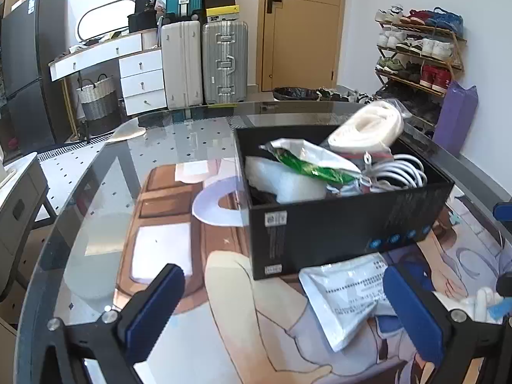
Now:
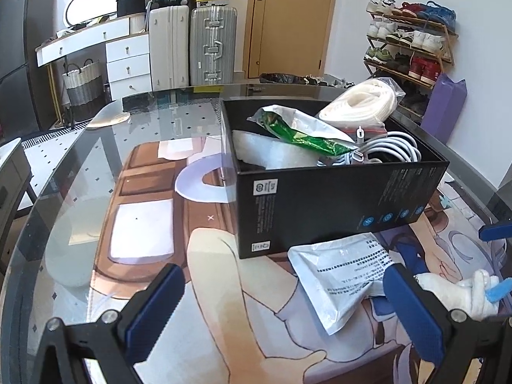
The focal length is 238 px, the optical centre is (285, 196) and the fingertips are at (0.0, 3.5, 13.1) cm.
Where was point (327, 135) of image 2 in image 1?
[334, 164]
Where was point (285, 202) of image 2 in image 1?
[295, 230]
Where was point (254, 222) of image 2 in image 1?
[266, 248]
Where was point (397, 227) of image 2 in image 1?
[405, 246]
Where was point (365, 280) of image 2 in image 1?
[371, 300]
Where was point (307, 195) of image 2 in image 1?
[315, 224]
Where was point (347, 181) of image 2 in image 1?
[354, 208]
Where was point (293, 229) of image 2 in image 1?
[303, 253]
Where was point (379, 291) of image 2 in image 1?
[384, 310]
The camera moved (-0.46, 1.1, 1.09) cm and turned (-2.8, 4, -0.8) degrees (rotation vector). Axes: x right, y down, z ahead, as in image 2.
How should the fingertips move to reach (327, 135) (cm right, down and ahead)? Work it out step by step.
Match in image 1: (334, 164)
Lens distortion: too large to triangulate
Depth by eye ≈ 15.4 cm
Right of the camera ≈ 2.8 cm
Down from the camera ≈ -4.1 cm
From the fingertips = (right, down, depth) − fingertips = (2.8, -4.1, 15.4) − (0.0, 3.5, 13.1) = (2.8, -7.6, 2.3) cm
Would closing now pinch that exact spot? no
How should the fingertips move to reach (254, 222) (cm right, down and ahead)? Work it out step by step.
Match in image 1: (266, 248)
Lens distortion: too large to triangulate
Depth by eye ≈ 14.2 cm
Right of the camera = (x − centre x) × depth ÷ focal length = (254 − 285) × 14.2 ÷ 238 = -1.8 cm
Down from the camera = (y − centre y) × depth ÷ focal length = (222 − 196) × 14.2 ÷ 238 = 1.6 cm
From the fingertips = (right, down, depth) − fingertips = (-1.8, 1.6, 14.2) − (0.0, 3.5, 13.1) = (-1.8, -1.9, 1.1) cm
Would closing now pinch that exact spot? no
